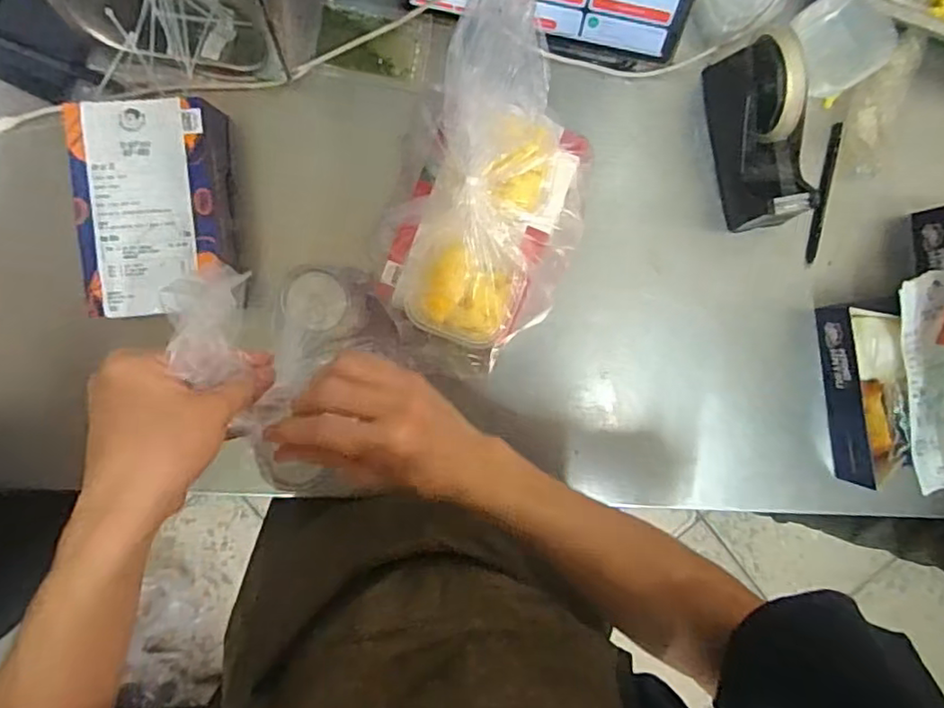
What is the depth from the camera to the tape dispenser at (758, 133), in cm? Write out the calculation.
Edges: (745, 46), (778, 224)
True size parallel to the image plane ≈ 16.2 cm
Size in pixels = √((778 - 745)² + (224 - 46)²) = 181 px
Focal length ≈ 620 px
Depth = focal length × true size / size in pixels = 620 × 16.2 / 181 = 55.5 cm
